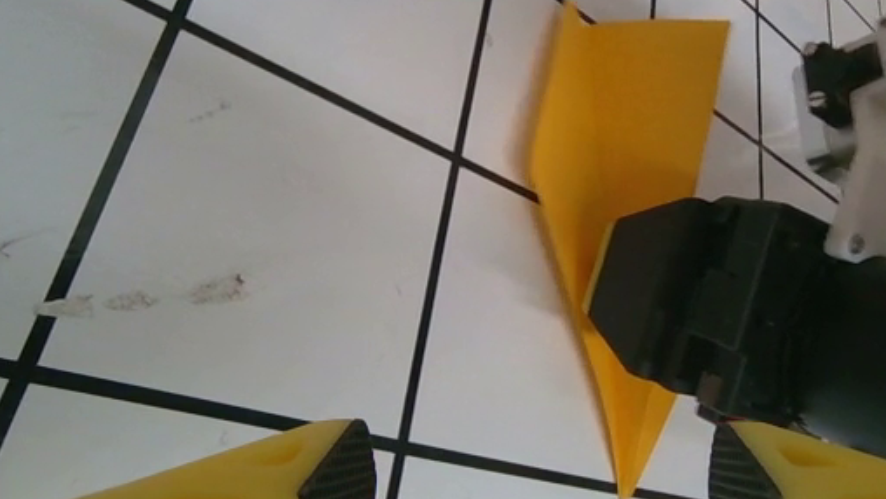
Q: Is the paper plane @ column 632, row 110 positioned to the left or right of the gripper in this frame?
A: right
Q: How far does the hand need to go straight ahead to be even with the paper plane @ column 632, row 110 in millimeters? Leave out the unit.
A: 221
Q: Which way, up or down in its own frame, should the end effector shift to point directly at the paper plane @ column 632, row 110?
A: down
